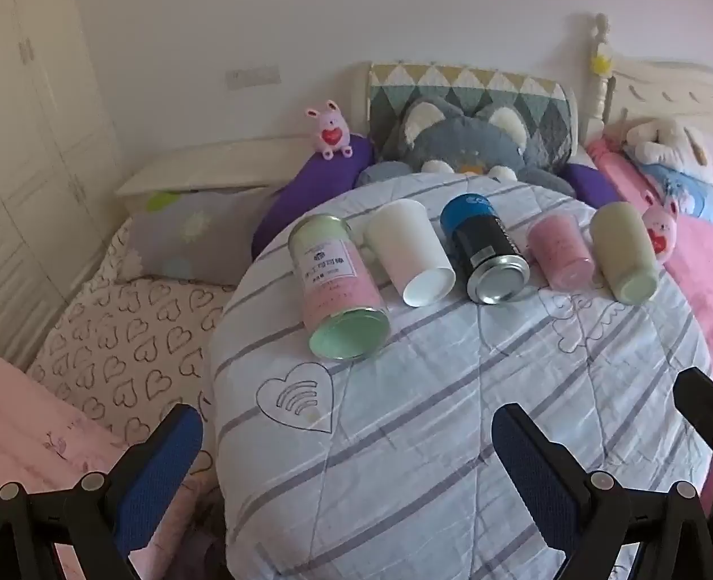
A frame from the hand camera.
3D distance between the surface at (x=84, y=466) and the surface at (x=98, y=188) = 1.57 m
true distance the surface at (x=552, y=111) to the surface at (x=135, y=238) = 1.44 m
the surface at (x=289, y=461) z distance from camera = 0.22 m
the surface at (x=552, y=111) depth value = 0.85 m
the surface at (x=86, y=209) depth estimate = 1.36 m
the surface at (x=233, y=215) camera distance = 0.98 m
the surface at (x=84, y=466)/the surface at (x=135, y=238) farther from lens = the surface at (x=135, y=238)
measured depth of the surface at (x=98, y=188) = 1.41 m
